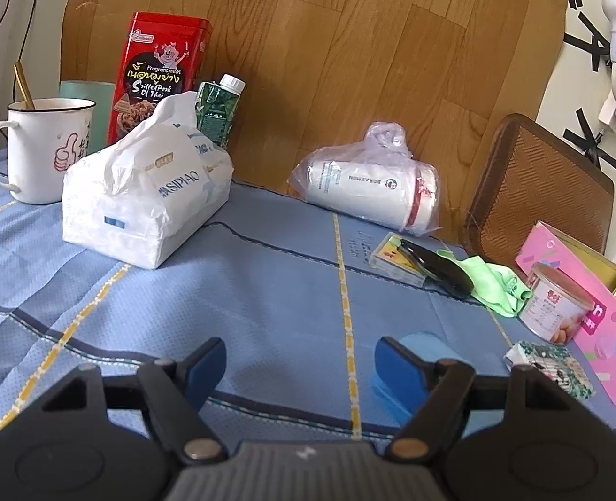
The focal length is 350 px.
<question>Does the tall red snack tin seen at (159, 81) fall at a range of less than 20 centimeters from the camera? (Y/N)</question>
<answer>N</answer>
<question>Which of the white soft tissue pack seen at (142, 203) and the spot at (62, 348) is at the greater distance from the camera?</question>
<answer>white soft tissue pack seen at (142, 203)</answer>
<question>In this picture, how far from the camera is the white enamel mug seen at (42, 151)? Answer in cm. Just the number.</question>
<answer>22.1</answer>
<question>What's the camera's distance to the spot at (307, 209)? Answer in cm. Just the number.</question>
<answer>41.0</answer>
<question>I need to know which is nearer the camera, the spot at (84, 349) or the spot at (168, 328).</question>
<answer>spot at (84, 349)</answer>
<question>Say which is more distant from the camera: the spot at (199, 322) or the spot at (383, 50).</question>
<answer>spot at (383, 50)</answer>
